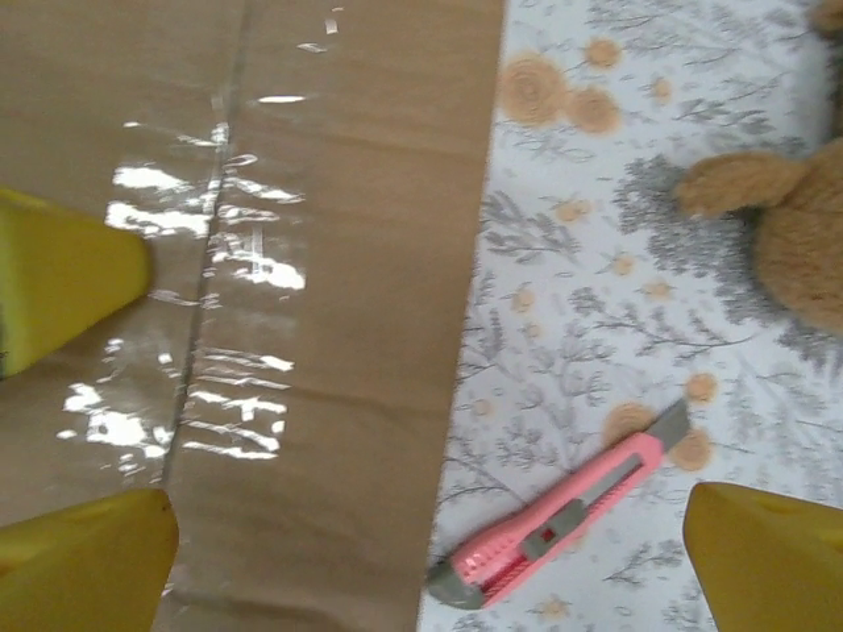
Say someone nudges the teddy bear straight toward the middle of the picture. Would it slide left or right?
left
Is there more horizontal room between the teddy bear and the right edge of the photo than between it and the left edge?
no
